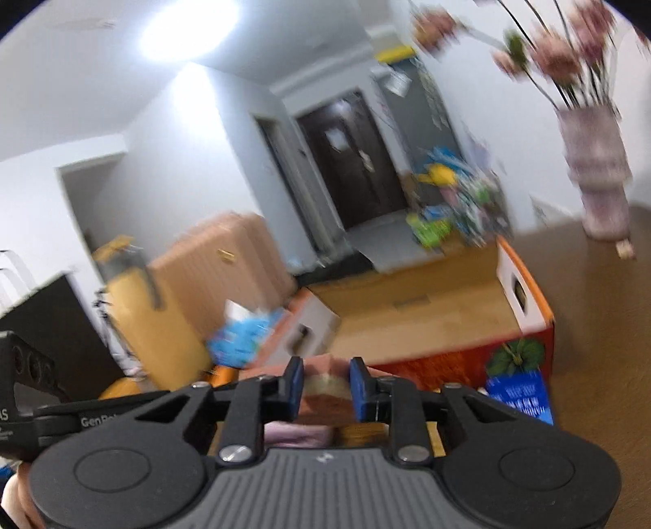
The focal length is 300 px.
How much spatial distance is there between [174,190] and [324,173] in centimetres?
246.2

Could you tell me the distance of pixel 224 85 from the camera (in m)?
2.63

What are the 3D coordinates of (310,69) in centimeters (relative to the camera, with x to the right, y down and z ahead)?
(-24.9, -329.3, 355.6)

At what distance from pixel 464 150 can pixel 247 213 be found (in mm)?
2401

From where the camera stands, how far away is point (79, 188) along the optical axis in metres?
3.10

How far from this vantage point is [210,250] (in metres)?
0.56

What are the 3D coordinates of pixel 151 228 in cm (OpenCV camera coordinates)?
(-209.4, -78.1, 311.4)

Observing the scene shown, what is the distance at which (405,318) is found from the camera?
44.3 cm

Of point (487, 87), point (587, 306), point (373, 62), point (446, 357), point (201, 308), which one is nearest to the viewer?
point (446, 357)

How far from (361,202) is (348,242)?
0.82 meters

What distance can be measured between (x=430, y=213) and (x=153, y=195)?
2996 millimetres

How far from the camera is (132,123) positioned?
2575 millimetres

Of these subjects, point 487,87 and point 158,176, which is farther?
point 158,176

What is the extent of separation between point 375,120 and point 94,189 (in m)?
4.19

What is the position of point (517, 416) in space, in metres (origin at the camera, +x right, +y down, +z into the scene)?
(0.051, 0.032, 0.064)

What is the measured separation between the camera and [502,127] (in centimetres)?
119.7

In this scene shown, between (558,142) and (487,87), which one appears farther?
(487,87)

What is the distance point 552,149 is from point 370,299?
971 mm

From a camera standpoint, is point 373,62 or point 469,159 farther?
point 373,62

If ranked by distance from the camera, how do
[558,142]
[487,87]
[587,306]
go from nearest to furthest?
[587,306], [558,142], [487,87]

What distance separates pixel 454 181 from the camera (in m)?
2.17

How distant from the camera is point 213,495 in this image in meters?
0.04

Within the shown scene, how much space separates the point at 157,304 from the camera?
477 mm
